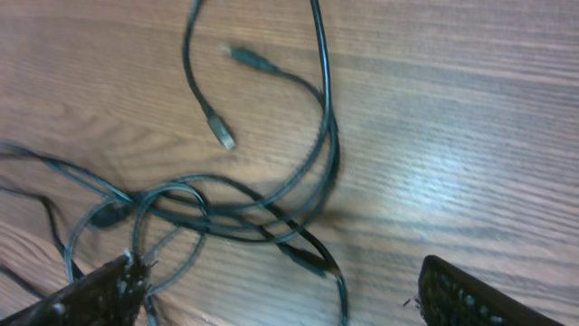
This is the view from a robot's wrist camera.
the small plug located at <218, 126> alignment move from the tool axis: left 5 cm and up 0 cm
